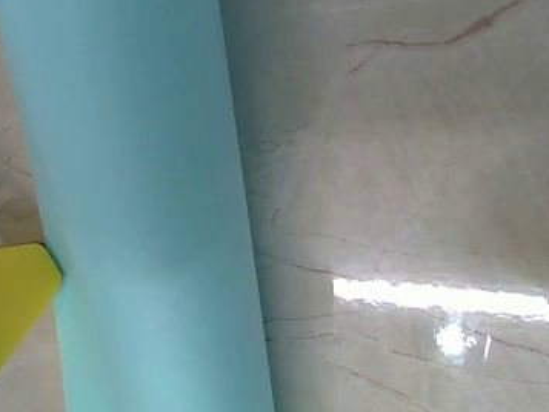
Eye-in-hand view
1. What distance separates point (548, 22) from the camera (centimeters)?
About 10.3 centimeters.
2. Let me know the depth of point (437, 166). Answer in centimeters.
Looks like 11.9 centimeters.
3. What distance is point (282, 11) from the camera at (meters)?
That's 0.123 meters.
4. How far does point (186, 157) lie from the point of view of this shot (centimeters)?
That's 12.3 centimeters.
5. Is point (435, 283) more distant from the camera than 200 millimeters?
No.
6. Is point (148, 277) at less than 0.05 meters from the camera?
No.
